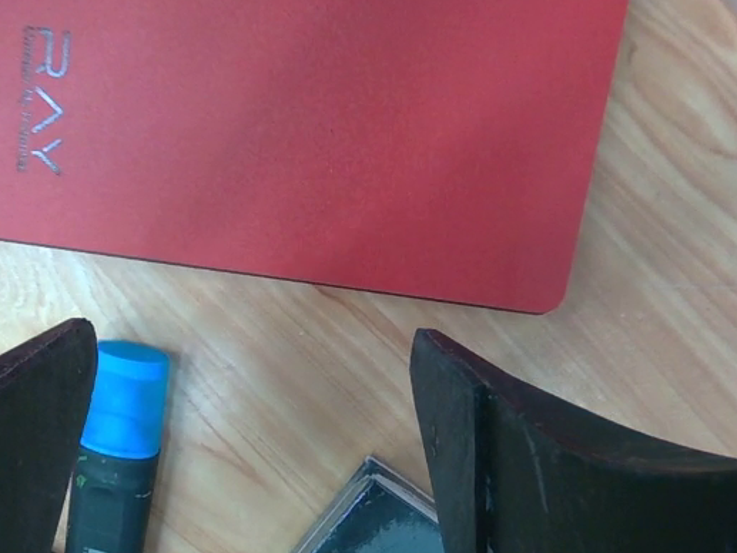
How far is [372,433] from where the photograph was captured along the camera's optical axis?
201mm

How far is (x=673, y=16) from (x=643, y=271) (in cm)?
7.2

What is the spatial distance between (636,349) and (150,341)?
0.496ft

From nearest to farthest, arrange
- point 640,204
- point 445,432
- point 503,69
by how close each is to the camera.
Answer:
point 445,432
point 503,69
point 640,204

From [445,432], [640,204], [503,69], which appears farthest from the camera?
[640,204]

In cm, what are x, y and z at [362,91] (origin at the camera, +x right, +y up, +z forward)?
(-0.2, 4.9, 16.4)

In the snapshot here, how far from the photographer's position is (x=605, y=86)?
0.555ft

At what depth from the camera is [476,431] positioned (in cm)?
9.7

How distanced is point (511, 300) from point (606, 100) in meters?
0.064

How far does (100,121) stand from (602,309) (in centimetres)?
15.7

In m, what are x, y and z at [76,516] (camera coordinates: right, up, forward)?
(-0.094, -0.078, 0.187)

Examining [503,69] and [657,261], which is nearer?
[503,69]

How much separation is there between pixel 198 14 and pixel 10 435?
117mm

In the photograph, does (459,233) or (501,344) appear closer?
(459,233)

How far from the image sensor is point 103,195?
16.4 centimetres

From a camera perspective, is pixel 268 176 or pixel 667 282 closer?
pixel 268 176

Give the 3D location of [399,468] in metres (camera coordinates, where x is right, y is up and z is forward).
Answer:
(0.009, -0.062, 0.203)

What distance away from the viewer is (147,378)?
0.180 m

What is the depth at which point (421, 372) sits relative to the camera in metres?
0.136

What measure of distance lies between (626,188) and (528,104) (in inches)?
1.74

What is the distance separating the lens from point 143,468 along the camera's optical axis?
0.185m

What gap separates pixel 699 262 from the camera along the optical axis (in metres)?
0.195

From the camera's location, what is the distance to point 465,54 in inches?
6.48
